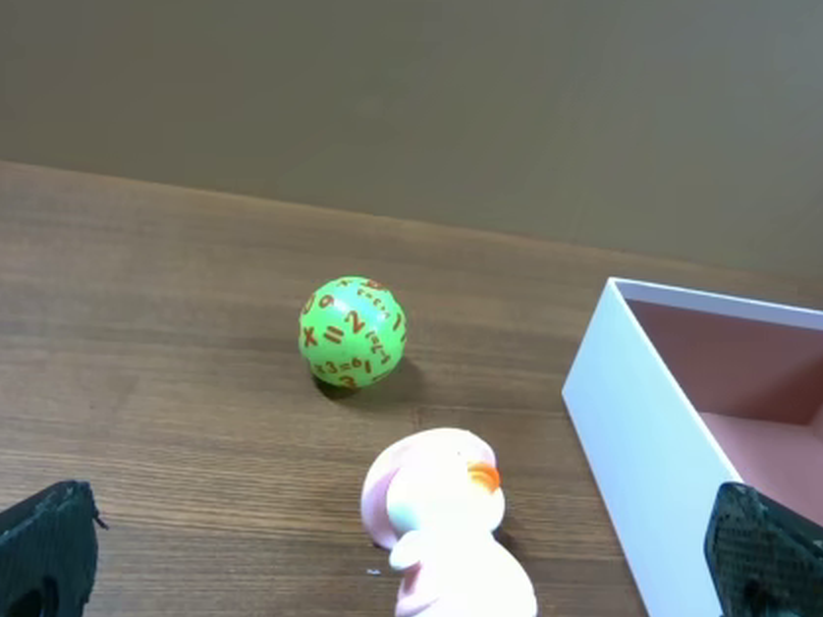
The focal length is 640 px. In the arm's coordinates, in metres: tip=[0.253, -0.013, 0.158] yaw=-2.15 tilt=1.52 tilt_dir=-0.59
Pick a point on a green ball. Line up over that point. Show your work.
Green ball: pixel (354, 325)
Where the gripper would land: below the picture
Offset right in the picture ≈ -0.007 m
Offset up in the picture ≈ 0.231 m
Picture right, in the arm's axes = (cos(yaw), sin(yaw)) = (cos(-2.15), sin(-2.15)) = (-0.547, -0.837)
Picture up, in the arm's axes = (-sin(yaw), cos(yaw)) = (0.837, -0.547)
Move = offset right * picture right + offset up * picture up = -0.007 * (-0.547, -0.837) + 0.231 * (0.837, -0.547) = (0.197, -0.120) m
Goal = tip + move = (0.253, -0.013) + (0.197, -0.120) = (0.450, -0.133) m
Length of the move = sqrt(0.197^2 + (-0.120)^2) = 0.231 m
Already lined up (within 0.02 m)? 0.231 >= 0.02, so no
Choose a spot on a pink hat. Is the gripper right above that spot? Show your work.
Pink hat: pixel (446, 441)
Where the gripper would land: below the picture
Offset right in the picture ≈ 0.044 m
Offset up in the picture ≈ 0.156 m
Picture right, in the arm's axes = (cos(yaw), sin(yaw)) = (cos(-2.15), sin(-2.15)) = (-0.547, -0.837)
Picture up, in the arm's axes = (-sin(yaw), cos(yaw)) = (0.837, -0.547)
Move = offset right * picture right + offset up * picture up = 0.044 * (-0.547, -0.837) + 0.156 * (0.837, -0.547) = (0.107, -0.122) m
Goal = tip + move = (0.253, -0.013) + (0.107, -0.122) = (0.360, -0.135) m
Length of the move = sqrt(0.107^2 + (-0.122)^2) = 0.162 m
Lined up (within 0.02 m)? 0.162 >= 0.02, so no
